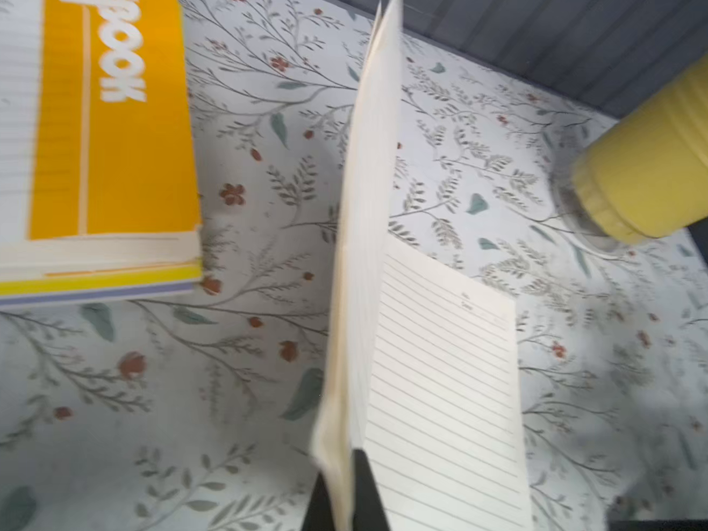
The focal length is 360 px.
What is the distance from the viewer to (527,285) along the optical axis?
0.320 metres

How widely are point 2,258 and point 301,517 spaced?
165 millimetres

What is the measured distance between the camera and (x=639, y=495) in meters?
0.275

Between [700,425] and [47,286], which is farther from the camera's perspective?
[700,425]

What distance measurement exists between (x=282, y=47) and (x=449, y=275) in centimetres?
22.9

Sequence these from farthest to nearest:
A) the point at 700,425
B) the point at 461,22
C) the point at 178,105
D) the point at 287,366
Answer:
the point at 461,22, the point at 700,425, the point at 287,366, the point at 178,105

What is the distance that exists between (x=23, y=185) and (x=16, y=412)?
0.289ft

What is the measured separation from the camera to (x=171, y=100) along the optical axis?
0.568 ft

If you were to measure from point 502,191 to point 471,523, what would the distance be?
10.59 inches

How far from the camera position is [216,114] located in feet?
0.822

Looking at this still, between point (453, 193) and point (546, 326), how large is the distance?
5.18 inches

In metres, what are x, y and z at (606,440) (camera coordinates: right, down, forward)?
(0.194, 0.126, 0.283)

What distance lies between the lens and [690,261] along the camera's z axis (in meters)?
0.475

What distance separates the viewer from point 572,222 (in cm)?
38.8

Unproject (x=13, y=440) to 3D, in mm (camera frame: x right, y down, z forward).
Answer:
(-138, 66, 143)

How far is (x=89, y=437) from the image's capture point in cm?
15.4

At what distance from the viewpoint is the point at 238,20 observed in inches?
11.77

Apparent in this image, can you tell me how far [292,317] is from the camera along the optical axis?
8.46 inches

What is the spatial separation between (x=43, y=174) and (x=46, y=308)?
0.061 meters

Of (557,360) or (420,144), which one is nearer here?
(557,360)

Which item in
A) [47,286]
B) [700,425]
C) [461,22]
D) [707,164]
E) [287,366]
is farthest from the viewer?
[461,22]

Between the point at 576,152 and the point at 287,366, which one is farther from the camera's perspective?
the point at 576,152

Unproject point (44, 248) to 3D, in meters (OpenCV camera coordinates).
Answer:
(-0.118, -0.006, 0.135)
